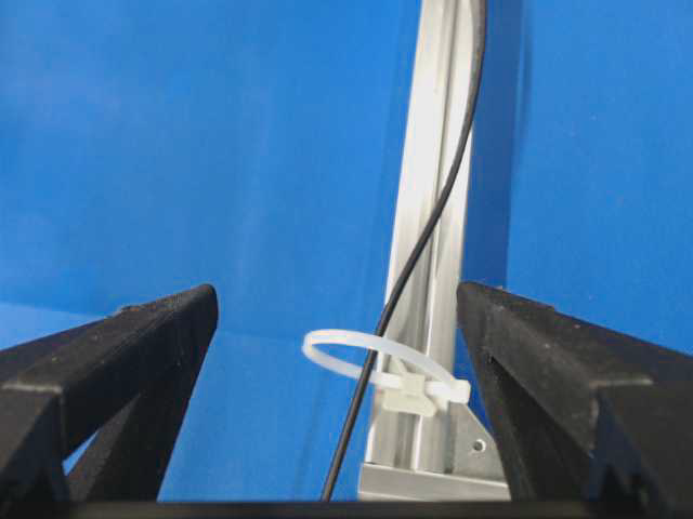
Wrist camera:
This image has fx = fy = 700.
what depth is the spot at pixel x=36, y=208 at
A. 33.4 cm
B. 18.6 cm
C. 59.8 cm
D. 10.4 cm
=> A
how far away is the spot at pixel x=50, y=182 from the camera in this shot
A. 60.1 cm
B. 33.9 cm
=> B
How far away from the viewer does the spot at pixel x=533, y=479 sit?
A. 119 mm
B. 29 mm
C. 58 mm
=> A
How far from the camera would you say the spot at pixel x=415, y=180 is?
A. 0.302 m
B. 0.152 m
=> A
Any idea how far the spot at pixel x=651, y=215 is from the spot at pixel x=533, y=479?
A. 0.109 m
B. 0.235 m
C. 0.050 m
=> B
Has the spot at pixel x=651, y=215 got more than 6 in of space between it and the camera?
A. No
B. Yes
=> B
